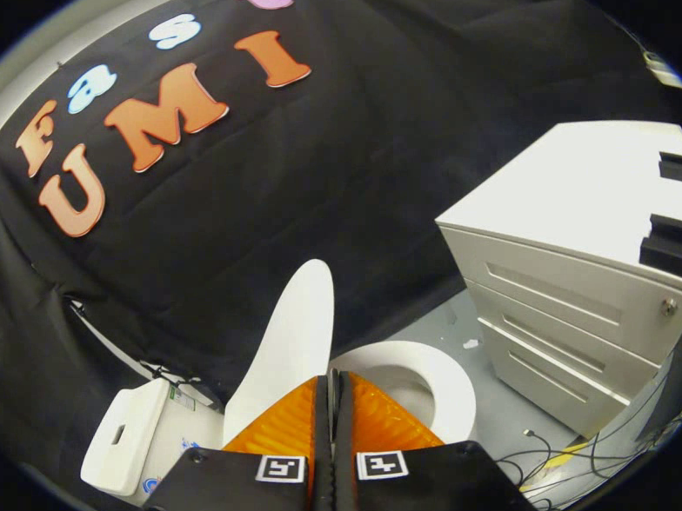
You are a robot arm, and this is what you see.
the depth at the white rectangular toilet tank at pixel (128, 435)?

11.6 in or so.

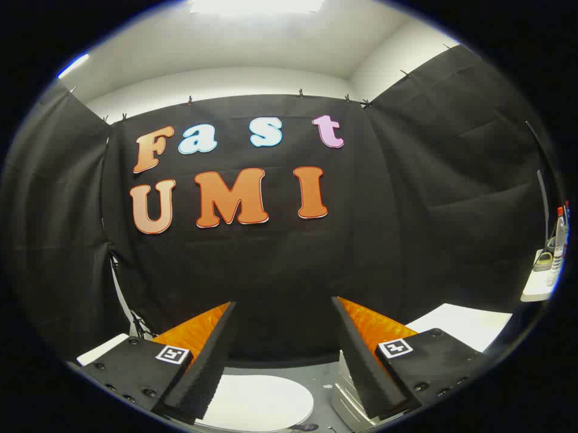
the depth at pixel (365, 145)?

49.1 in or so.

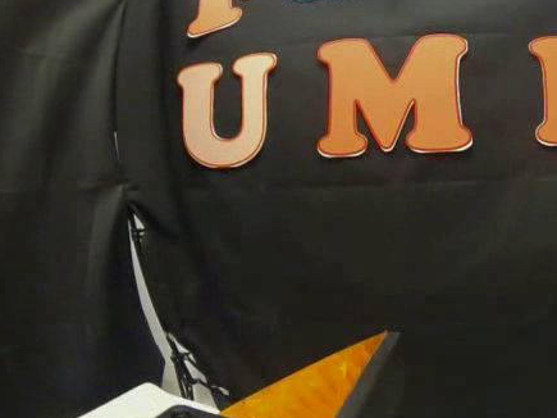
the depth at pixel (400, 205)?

41.2 in or so.

